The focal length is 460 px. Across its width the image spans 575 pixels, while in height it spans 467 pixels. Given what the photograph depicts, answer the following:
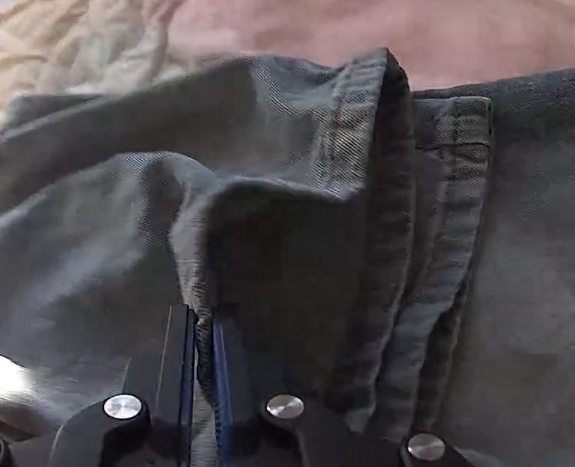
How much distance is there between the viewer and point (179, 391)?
0.085 metres

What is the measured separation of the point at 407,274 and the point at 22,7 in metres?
0.620

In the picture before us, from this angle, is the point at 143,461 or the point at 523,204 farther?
the point at 523,204

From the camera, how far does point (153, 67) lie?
334 millimetres

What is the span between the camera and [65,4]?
44.8 centimetres

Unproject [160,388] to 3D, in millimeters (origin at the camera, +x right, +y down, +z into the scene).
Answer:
(-24, 32, 85)

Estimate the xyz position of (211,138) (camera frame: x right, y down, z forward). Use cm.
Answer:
(-3.6, -4.6, 21.7)

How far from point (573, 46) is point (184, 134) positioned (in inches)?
8.87

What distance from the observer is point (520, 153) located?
7.05 inches

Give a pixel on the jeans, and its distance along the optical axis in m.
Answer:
[561,264], 0.152 m

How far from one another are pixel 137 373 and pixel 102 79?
33.4cm

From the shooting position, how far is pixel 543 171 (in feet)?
0.563

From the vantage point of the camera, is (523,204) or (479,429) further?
(523,204)

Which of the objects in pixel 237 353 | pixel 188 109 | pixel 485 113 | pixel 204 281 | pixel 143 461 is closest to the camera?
pixel 143 461

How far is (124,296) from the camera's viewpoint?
0.610 feet

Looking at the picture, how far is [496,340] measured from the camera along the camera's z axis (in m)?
0.150

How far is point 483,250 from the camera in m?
0.168
